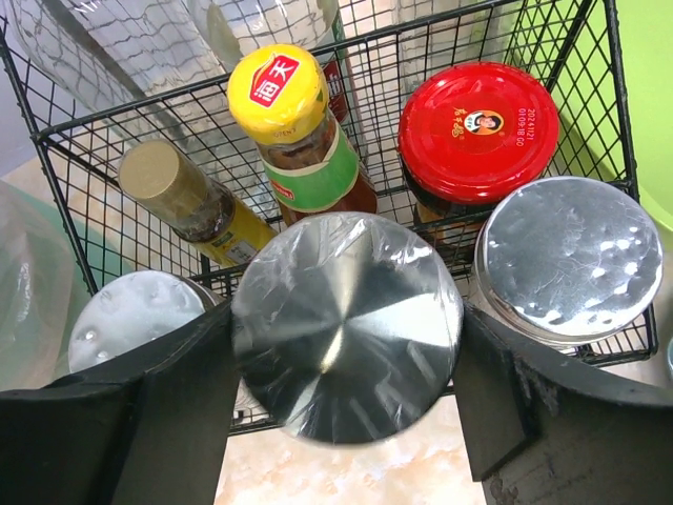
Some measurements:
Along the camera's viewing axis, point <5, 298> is 184 millimetres out.
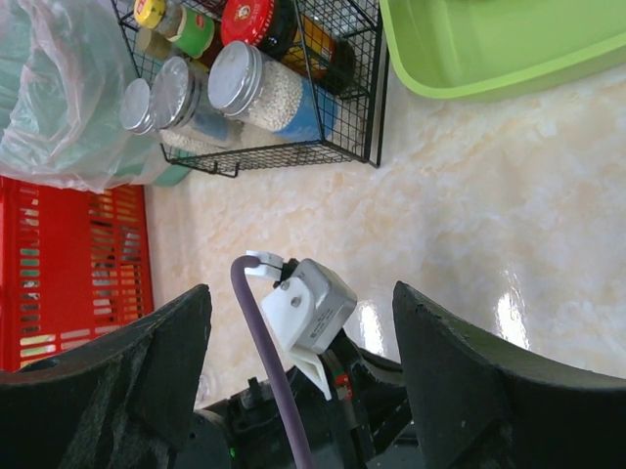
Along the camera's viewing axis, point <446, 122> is 386 millimetres out.
